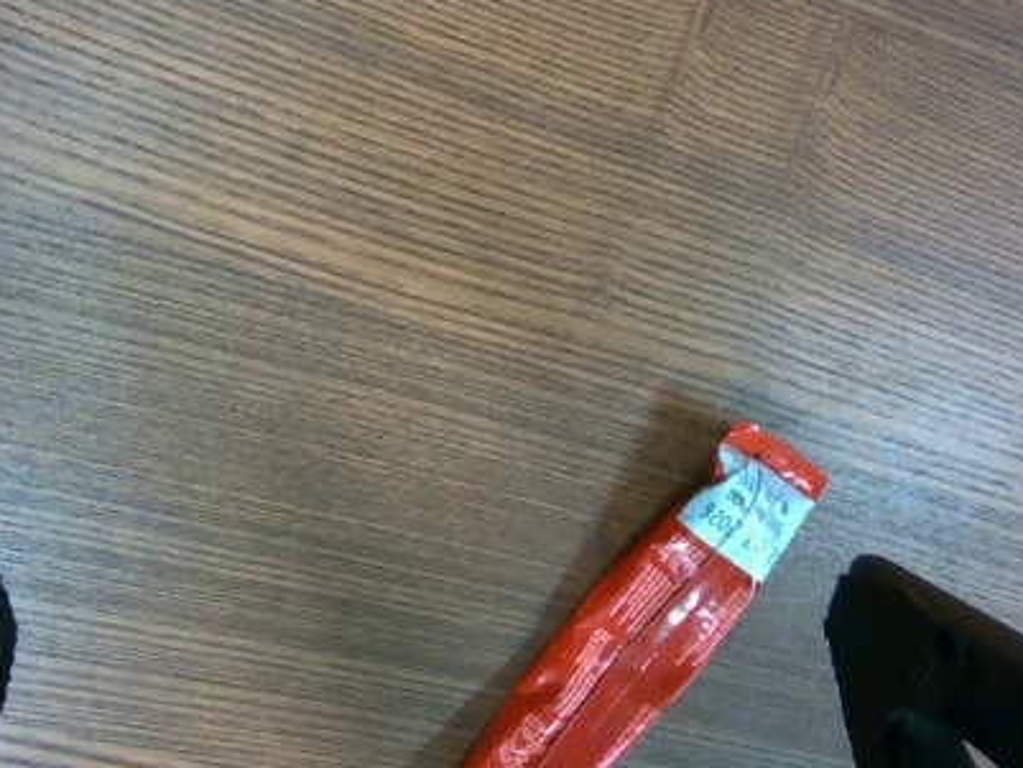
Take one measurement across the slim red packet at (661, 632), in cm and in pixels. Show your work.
Actual span ~ 3.0 cm
Endpoints: (601, 584), (702, 665)
Span in the image = sqrt((702 - 601)**2 + (665 - 584)**2) = 129 px
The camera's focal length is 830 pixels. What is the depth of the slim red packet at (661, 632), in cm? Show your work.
Depth = focal length * actual span / span in the image = 830 * 3.0 / 129 = 19.3 cm
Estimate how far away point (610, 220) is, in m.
0.20
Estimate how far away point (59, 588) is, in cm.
18.6
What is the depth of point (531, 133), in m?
0.19
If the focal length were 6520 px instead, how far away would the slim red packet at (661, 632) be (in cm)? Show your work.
Depth = focal length * actual span / span in the image = 6520 * 3.0 / 129 = 151.6 cm
